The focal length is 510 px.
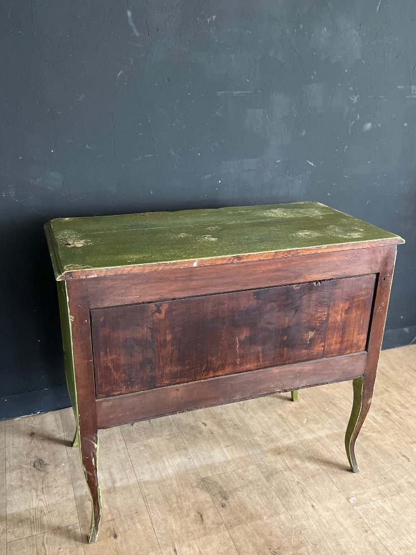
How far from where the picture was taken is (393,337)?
8.73ft

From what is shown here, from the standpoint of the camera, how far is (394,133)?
227 cm

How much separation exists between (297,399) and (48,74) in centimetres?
159

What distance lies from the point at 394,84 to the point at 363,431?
1450 mm

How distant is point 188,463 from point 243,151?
121 cm

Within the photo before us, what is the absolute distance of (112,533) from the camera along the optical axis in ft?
5.15

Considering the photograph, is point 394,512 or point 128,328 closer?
point 128,328

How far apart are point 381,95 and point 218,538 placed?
1.83 meters

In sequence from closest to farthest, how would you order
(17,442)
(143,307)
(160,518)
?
(143,307) → (160,518) → (17,442)

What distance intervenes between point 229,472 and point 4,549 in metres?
0.75

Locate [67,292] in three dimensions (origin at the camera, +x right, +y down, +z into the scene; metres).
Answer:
(-0.35, 0.04, 1.26)

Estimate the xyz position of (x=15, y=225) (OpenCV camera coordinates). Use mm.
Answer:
(-683, -183, 1823)

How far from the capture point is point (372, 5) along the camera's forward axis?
2.02 m

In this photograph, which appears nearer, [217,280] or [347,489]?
[217,280]

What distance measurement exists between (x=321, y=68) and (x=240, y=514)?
65.7 inches

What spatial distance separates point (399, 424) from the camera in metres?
2.09

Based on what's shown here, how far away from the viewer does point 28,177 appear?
178 centimetres

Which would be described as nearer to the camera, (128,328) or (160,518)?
(128,328)

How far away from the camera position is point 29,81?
5.50 ft

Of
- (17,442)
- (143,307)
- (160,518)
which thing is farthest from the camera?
(17,442)

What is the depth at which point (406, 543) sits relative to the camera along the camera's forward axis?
1.56 metres

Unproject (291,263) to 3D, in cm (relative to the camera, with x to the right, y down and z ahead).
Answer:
(24, -4, 147)

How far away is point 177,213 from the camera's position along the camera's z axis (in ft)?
5.94
